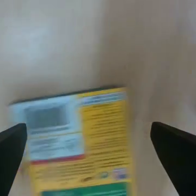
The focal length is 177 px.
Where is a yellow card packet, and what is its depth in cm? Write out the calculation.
Location: (79, 138)
Opposite edges: (27, 153), (130, 139)
Apparent size = √((130 - 27)² + (153 - 139)²) = 104 px
True size ≈ 6.9 cm
Depth = focal length × true size / apparent size = 177 × 6.9 / 104 = 11.7 cm
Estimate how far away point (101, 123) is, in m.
0.11
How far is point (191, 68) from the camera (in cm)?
11.0
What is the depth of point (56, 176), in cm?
12.0
